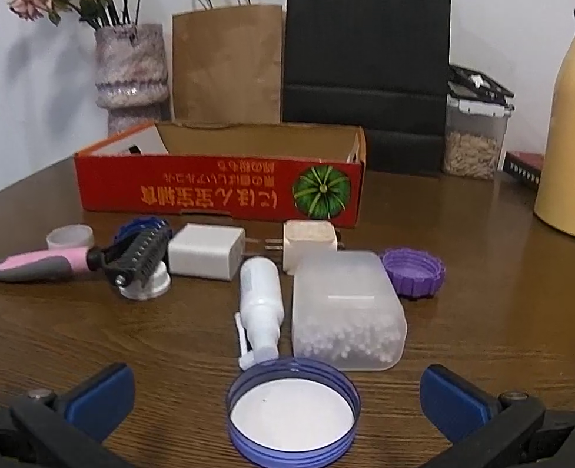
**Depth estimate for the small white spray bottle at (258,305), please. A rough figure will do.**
268 mm

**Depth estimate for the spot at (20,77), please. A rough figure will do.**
815 mm

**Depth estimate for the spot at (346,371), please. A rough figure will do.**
245 mm

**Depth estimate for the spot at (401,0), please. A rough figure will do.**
576 mm

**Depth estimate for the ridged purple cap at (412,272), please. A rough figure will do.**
324 mm

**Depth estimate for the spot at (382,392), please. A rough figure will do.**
229 mm

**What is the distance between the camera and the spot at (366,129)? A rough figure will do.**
655 mm

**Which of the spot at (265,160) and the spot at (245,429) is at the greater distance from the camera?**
the spot at (265,160)

